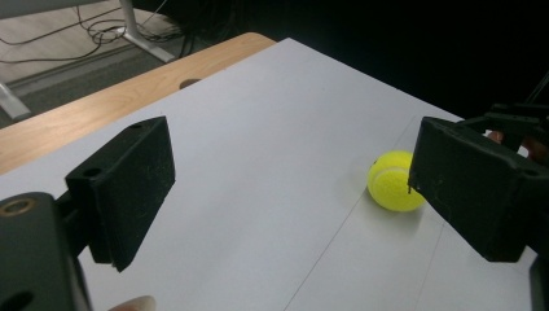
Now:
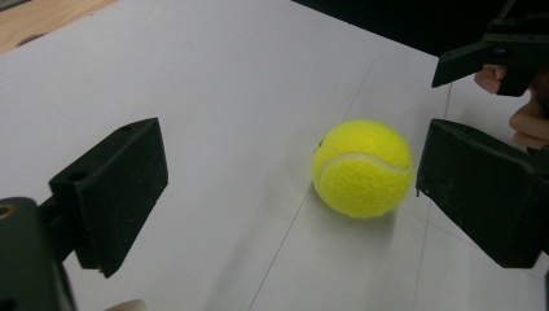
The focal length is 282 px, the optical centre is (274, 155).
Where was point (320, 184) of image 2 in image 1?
[373, 185]
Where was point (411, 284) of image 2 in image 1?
[427, 257]
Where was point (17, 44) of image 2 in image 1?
[179, 85]
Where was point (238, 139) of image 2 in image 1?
[318, 156]
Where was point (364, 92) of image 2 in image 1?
[405, 138]
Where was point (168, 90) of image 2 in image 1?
[274, 121]
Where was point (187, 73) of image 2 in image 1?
[285, 112]
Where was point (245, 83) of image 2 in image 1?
[322, 123]
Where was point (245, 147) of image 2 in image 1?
[323, 161]
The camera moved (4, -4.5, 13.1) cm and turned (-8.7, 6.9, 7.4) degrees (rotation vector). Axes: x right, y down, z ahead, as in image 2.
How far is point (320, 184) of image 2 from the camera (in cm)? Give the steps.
Match in image 1: (373, 185)
Lens distortion: small
Without the rotation = (373, 185) rotated by (8.7, -6.9, -7.4) degrees = (336, 131)
Parallax in y = 131 - 184 = -53 px
Pixels from centre = 131 - 155 = -24 px
Depth = (focal length × move down - pixels from centre × move ahead) / parallax = (282 × (-4.5) - (-24) × 13.1) / (-53) = (-1269 - (-314.4)) / (-53) = -954.6 / (-53) = 18.0 cm
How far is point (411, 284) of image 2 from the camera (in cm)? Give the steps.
Match in image 1: (427, 257)
Lens distortion: small
Without the rotation = (427, 257) rotated by (8.7, -6.9, -7.4) degrees = (389, 190)
Parallax in y = 190 - 284 = -94 px
Pixels from centre = 190 - 155 = 35 px
Depth = (focal length × move down - pixels from centre × move ahead) / parallax = (282 × (-4.5) - 35 × 13.1) / (-94) = (-1269 - 458.5) / (-94) = -1727.5 / (-94) = 18.4 cm
